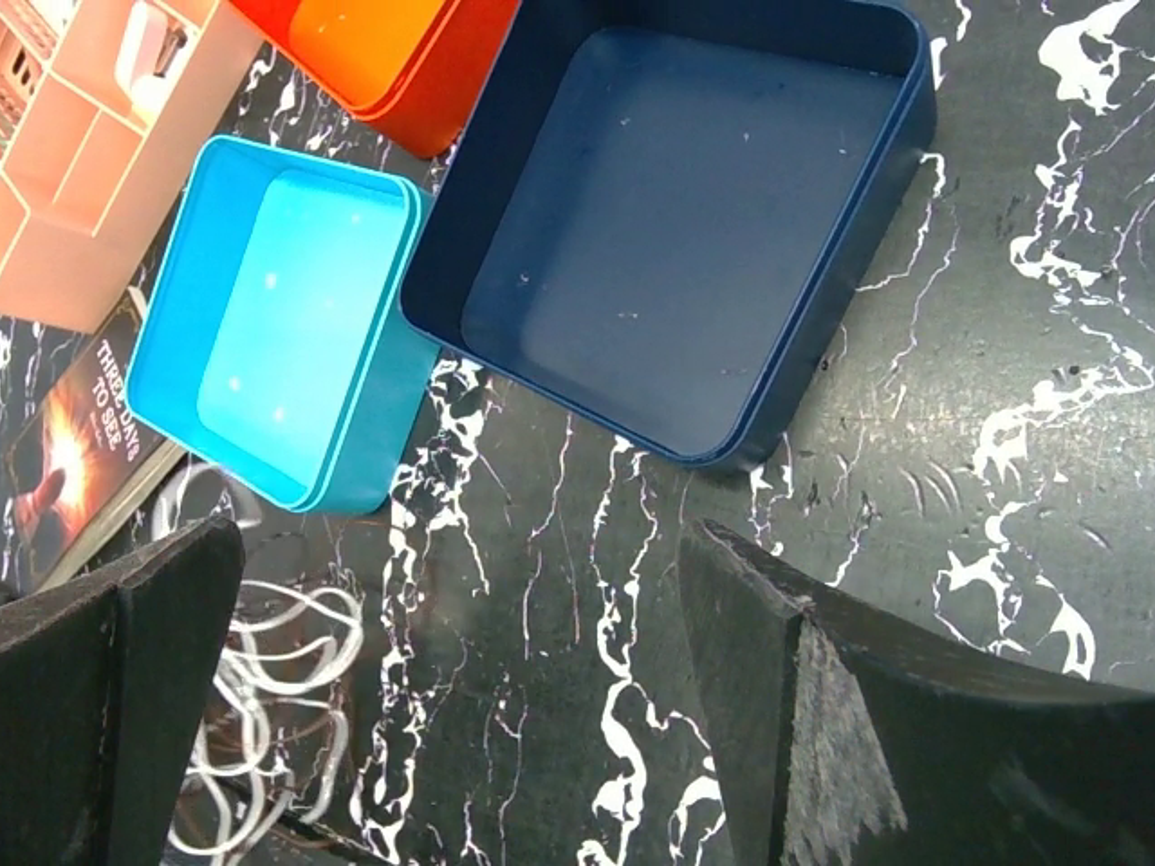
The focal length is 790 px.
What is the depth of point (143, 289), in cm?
59.1
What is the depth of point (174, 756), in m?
0.117
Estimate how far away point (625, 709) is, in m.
0.363
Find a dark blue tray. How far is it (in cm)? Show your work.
Position in the image: (702, 130)
Endpoints: (485, 89), (862, 272)
Size in the image = sqrt((862 - 485)**2 + (272 - 89)**2) = 419 px
Real size ~ 19.2 cm
Distance from the camera = focal length * real size / size in the image = 790 * 19.2 / 419 = 36.2 cm
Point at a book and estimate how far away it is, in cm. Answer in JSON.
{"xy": [85, 460], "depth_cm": 58.9}
